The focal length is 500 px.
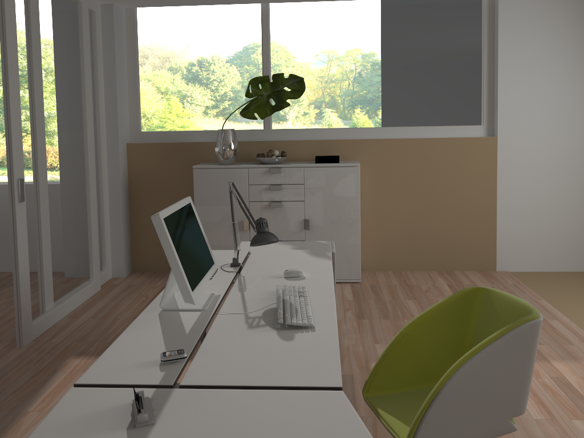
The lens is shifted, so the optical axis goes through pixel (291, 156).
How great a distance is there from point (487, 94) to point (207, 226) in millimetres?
2960

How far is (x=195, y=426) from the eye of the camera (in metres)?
1.27

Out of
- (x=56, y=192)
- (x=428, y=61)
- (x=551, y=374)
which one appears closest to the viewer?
(x=551, y=374)

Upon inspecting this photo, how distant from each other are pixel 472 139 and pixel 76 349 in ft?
12.4

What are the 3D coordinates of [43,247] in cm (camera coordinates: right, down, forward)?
(-181, 66, 365)

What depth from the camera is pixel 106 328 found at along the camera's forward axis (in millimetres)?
3649

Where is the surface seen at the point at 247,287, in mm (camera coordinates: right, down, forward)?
(-208, 614, 2368)

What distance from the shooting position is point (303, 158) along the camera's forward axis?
4.90 meters

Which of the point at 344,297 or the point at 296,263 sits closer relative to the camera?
the point at 296,263

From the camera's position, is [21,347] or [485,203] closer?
[21,347]

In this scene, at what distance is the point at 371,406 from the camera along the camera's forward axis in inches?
70.7

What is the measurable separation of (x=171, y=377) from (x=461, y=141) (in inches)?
154

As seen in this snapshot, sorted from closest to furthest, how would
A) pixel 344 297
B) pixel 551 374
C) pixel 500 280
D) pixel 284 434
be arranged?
1. pixel 284 434
2. pixel 551 374
3. pixel 344 297
4. pixel 500 280

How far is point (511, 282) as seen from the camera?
4521 mm

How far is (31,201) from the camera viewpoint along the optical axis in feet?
11.5

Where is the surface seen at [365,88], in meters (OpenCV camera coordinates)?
(0.72, -0.67, 4.94)

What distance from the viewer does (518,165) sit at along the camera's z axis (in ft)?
15.7

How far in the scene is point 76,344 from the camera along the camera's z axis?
3.40m

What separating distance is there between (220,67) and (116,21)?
1063mm

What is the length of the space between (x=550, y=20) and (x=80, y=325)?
4812 millimetres

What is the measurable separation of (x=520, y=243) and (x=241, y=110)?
9.75 ft

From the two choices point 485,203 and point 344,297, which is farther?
point 485,203

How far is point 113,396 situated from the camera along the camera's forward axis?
4.68 feet
